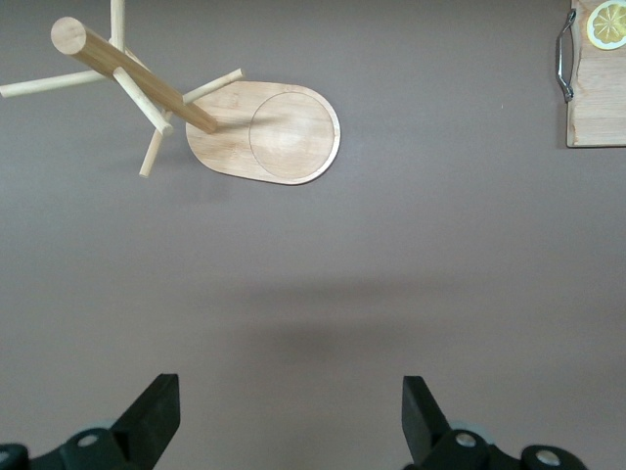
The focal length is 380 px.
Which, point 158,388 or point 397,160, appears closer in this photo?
point 158,388

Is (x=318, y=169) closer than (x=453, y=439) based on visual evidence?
No

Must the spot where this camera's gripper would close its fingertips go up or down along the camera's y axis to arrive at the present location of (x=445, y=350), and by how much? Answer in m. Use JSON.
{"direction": "down", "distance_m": 0.099}

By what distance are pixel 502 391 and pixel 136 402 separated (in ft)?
1.858

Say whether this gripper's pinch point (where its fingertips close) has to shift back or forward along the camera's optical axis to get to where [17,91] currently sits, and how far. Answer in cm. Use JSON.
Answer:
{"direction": "forward", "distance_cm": 12.9}

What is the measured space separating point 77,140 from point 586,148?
72.1 centimetres

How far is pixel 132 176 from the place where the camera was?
55.4 centimetres

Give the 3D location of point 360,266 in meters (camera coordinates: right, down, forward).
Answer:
(0.064, 0.040, 0.547)

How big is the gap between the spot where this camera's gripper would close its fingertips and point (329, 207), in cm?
39.3

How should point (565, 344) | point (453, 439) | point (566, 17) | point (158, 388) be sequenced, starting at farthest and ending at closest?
point (565, 344) > point (566, 17) > point (158, 388) > point (453, 439)

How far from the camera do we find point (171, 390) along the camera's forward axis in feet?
0.471

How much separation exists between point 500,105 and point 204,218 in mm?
443

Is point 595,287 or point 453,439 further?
point 595,287

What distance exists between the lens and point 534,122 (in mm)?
512

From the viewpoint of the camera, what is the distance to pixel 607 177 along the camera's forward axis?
51.4 cm

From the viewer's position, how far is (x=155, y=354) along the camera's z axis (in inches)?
22.76

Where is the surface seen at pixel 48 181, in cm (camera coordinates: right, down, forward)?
(-40.0, -8.6, 56.2)

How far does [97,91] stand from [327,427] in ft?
1.976

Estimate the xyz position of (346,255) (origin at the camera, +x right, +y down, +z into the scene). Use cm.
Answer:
(4.4, 2.3, 54.6)

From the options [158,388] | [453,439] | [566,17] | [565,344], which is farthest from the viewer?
[565,344]

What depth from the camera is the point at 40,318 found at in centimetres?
58.3

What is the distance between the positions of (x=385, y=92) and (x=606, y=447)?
604 mm

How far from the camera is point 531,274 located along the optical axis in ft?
1.750

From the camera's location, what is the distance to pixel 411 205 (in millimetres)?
534

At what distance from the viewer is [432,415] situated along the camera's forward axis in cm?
11.8

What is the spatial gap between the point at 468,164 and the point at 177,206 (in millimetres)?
419

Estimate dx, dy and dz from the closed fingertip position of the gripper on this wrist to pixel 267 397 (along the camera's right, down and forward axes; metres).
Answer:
(-0.063, 0.177, 0.410)
